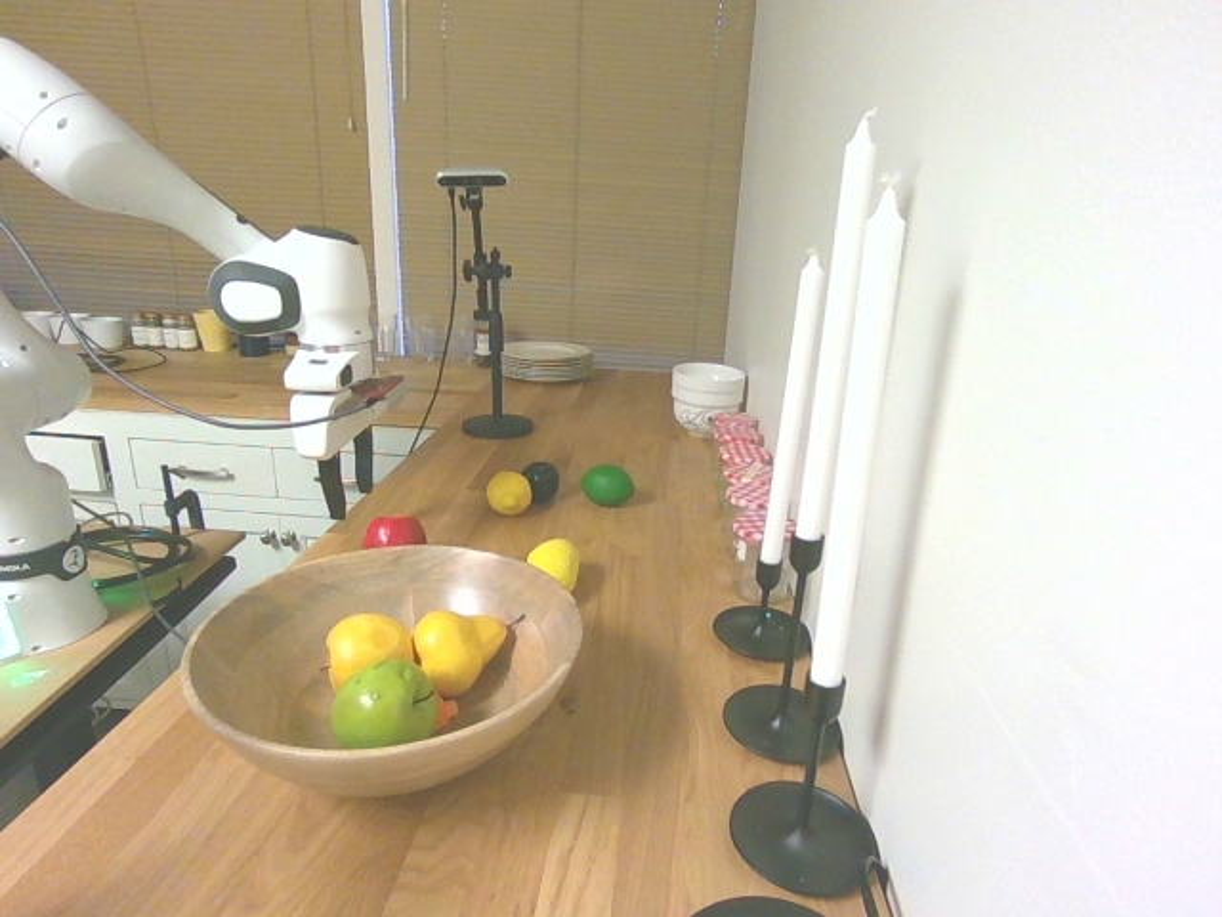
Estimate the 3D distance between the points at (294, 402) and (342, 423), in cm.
6.9
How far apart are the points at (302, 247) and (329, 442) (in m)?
0.22
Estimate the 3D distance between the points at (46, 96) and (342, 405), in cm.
42.9
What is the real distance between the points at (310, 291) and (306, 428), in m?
0.16
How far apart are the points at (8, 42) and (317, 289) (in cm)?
39.1
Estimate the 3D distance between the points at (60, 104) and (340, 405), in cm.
41.7
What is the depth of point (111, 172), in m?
0.82
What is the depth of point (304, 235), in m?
0.84
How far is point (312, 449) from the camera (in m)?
0.86
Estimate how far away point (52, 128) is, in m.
0.78
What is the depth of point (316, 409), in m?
0.85
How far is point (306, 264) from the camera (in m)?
0.84
